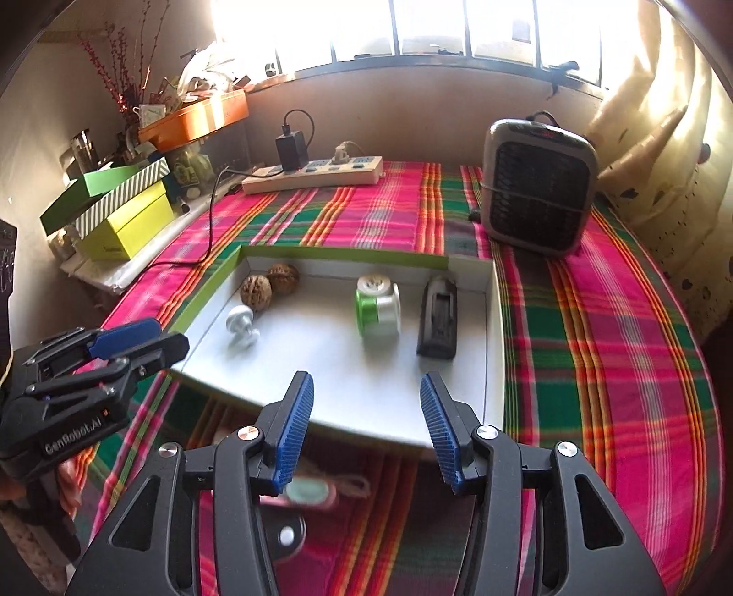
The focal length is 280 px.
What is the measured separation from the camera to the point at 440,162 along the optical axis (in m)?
0.506

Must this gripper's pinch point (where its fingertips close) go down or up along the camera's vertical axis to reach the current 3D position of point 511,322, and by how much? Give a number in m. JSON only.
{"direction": "up", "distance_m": 0.025}

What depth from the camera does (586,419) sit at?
0.137 m

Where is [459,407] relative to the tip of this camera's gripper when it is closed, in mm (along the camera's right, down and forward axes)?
(32, -1, -39)

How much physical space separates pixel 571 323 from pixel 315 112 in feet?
2.000

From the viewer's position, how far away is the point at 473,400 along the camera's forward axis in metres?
0.162

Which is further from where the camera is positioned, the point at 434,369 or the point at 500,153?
the point at 500,153

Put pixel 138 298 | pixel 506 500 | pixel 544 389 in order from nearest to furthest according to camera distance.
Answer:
pixel 506 500 → pixel 544 389 → pixel 138 298

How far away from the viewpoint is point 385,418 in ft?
0.538

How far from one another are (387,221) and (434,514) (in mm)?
294

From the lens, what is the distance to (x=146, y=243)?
410mm

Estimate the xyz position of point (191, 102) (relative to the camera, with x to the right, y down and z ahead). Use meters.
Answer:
(-0.340, -0.403, 0.365)

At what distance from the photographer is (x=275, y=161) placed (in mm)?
608

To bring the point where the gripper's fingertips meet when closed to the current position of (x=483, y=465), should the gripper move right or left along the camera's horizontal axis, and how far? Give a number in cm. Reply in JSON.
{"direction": "right", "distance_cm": 3.3}

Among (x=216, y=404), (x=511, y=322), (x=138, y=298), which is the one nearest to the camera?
(x=216, y=404)

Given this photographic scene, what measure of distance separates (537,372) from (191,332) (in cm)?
27.6

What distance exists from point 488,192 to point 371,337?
0.181 meters

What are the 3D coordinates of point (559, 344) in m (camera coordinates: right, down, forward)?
(0.153, 0.029, 0.182)

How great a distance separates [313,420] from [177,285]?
0.273m

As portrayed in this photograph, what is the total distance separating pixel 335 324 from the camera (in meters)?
0.220

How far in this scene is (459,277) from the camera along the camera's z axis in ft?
0.718

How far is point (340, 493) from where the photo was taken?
0.131 metres

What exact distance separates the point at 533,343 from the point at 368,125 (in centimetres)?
52.7

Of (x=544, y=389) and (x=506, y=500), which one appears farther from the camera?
(x=544, y=389)

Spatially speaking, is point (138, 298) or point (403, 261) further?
point (138, 298)

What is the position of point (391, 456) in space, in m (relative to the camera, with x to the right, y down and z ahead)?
(0.016, 0.087, 0.148)

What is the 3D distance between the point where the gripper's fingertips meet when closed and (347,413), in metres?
0.051
